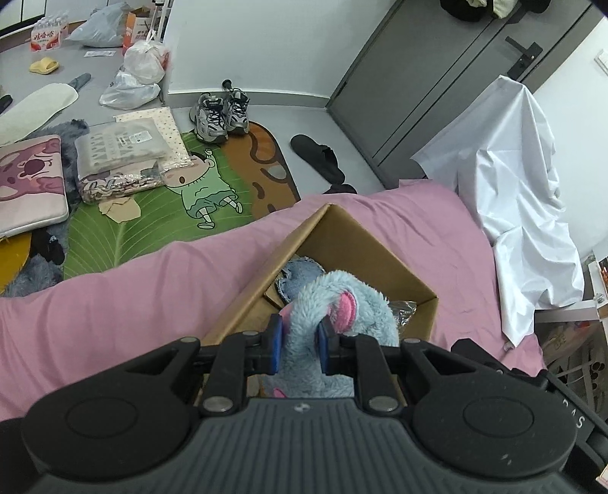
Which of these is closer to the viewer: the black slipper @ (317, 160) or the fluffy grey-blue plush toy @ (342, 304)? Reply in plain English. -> Of the black slipper @ (317, 160) and the fluffy grey-blue plush toy @ (342, 304), the shallower in depth is the fluffy grey-blue plush toy.
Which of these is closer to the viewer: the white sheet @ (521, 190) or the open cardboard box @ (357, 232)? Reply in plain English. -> Of the white sheet @ (521, 190) and the open cardboard box @ (357, 232), the shallower in depth is the open cardboard box.
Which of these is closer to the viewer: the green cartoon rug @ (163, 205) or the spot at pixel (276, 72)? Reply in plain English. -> Of the green cartoon rug @ (163, 205) and the spot at pixel (276, 72), the shallower in depth is the green cartoon rug @ (163, 205).
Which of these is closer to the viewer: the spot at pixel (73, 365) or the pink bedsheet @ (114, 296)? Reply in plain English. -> Of the spot at pixel (73, 365) and the pink bedsheet @ (114, 296), the shallower in depth is the spot at pixel (73, 365).
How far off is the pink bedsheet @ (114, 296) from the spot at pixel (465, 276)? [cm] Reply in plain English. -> The vector from the spot at pixel (465, 276) to the pink bedsheet @ (114, 296) has a length of 54.1 centimeters.
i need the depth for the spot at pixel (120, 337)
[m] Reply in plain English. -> The depth of the spot at pixel (120, 337) is 0.209 meters.
